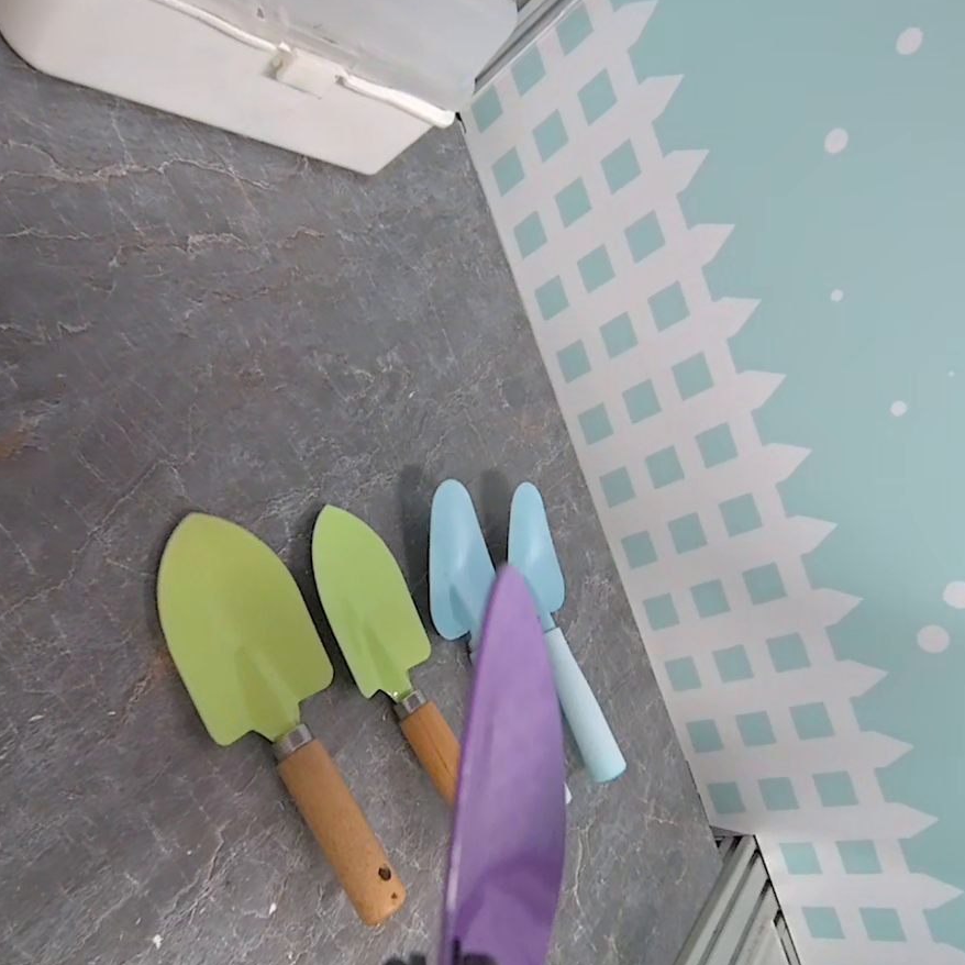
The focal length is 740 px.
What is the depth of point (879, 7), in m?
0.515
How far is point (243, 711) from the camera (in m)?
0.337
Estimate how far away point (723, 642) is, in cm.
68.6
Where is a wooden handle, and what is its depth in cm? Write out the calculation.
Pixel: (312, 777)
Edge pixels: (295, 749), (389, 914)
Apparent size = sqrt((389 - 295)**2 + (914 - 749)**2) = 190 px
Physical size ~ 8.0 cm
Distance = focal length * physical size / apparent size = 740 * 8.0 / 190 = 31.2 cm
